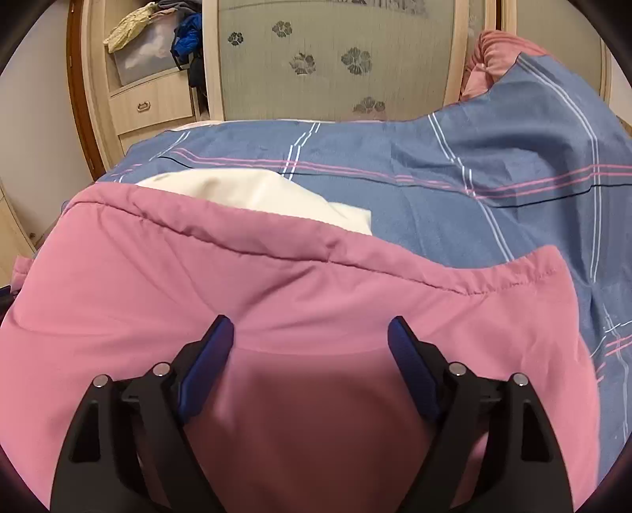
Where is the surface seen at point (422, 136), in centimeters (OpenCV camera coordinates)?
(25.1, -27.8, 46.9)

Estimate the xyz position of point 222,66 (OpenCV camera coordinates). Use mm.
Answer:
(-284, -599, 544)

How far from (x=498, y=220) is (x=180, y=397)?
41.9cm

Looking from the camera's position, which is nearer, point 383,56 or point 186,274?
point 186,274

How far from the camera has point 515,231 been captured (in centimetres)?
28.2

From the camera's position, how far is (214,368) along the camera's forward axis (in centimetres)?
8.8

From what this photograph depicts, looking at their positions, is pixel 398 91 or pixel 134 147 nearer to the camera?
pixel 134 147

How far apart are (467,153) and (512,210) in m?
0.149

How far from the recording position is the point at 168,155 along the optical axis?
0.374m

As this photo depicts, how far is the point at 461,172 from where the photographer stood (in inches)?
14.37

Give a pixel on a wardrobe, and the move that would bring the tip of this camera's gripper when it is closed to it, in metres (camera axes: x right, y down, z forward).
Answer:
(335, 60), offset (0.067, -0.626, 0.417)

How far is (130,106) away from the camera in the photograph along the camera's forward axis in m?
0.630

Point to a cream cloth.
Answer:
[253,193]

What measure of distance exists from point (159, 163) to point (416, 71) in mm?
758

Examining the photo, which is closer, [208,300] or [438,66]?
[208,300]

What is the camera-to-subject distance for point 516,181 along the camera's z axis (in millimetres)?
295

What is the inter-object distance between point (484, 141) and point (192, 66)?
87.1 centimetres

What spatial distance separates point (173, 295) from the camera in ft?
0.444

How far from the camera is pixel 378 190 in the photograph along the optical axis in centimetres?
32.1
